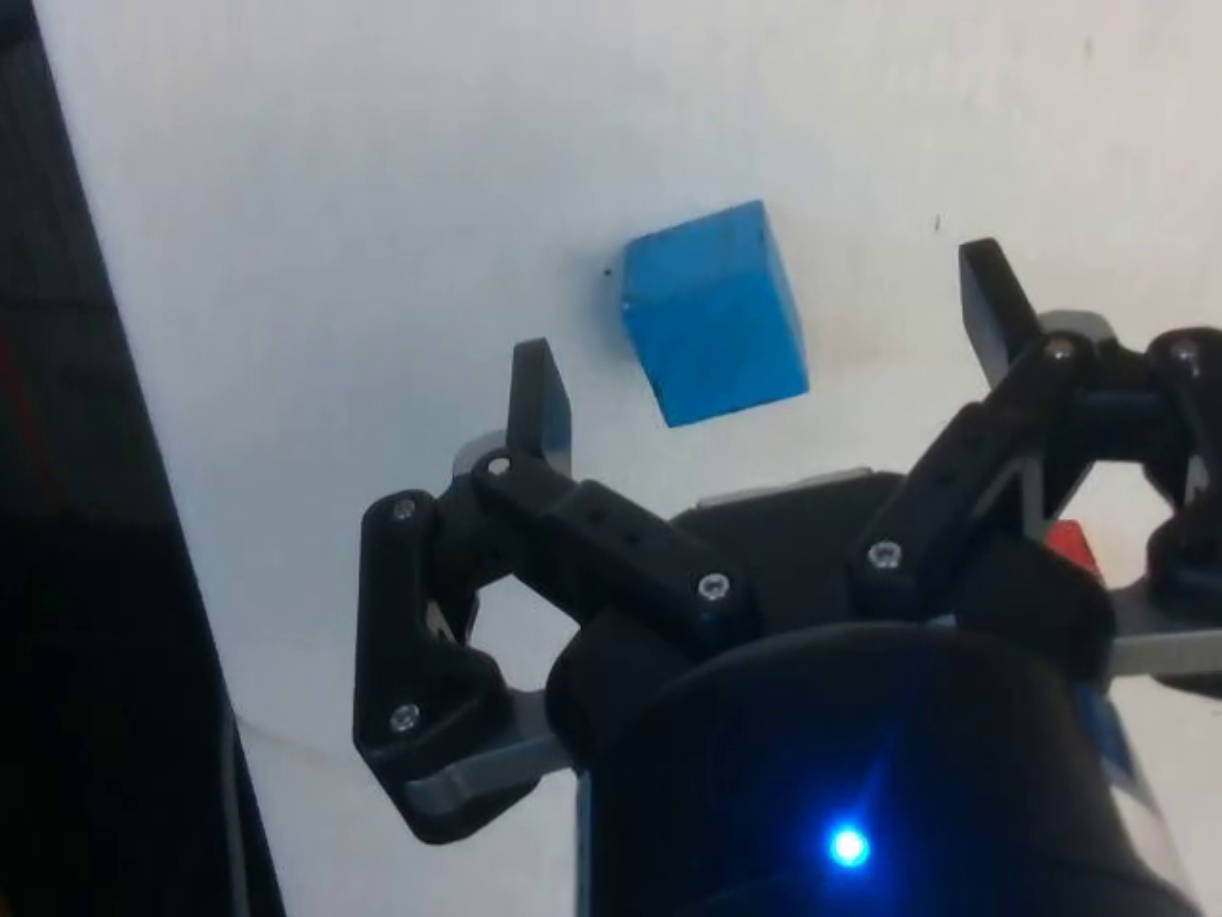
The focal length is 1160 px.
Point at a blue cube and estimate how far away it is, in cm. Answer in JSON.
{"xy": [711, 316], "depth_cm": 36.2}
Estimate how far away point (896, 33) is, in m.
0.357
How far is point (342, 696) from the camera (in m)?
0.553
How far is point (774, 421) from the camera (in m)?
0.444
